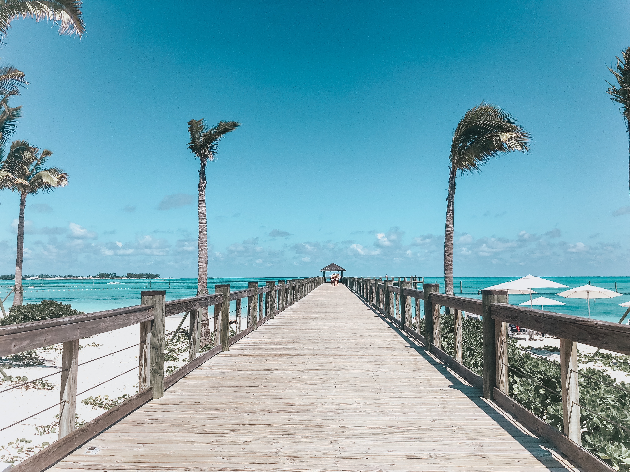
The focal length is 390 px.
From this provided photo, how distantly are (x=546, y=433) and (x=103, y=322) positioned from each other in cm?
361

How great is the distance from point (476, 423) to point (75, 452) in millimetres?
3157

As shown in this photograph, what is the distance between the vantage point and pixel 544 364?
4.85 metres

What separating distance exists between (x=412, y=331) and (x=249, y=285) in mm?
3733

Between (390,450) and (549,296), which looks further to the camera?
(549,296)

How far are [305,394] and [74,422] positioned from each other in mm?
2185

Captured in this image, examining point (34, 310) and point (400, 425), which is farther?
point (34, 310)

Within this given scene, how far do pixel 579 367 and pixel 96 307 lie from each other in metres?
45.1

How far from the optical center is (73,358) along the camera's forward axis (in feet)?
9.04

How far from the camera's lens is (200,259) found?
14.6 metres

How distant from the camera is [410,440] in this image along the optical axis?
3.02m

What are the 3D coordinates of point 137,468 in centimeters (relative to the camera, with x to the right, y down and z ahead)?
(-116, 152, 255)

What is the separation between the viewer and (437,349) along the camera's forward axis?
6.16 meters

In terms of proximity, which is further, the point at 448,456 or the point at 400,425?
the point at 400,425

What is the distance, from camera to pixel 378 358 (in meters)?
6.04

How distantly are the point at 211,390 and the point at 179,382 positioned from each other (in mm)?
586

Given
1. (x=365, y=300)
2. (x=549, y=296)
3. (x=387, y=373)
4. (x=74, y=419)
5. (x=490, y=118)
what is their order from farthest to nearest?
(x=549, y=296), (x=365, y=300), (x=490, y=118), (x=387, y=373), (x=74, y=419)

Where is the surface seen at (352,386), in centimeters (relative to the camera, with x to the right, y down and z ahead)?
(43, 174, 452)

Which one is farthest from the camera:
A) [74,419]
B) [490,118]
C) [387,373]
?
[490,118]

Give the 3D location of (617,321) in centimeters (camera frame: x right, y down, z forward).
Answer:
(3072, 872, 3978)

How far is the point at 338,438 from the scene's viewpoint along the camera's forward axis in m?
3.07

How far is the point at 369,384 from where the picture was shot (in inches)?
182

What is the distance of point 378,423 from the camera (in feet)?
11.1
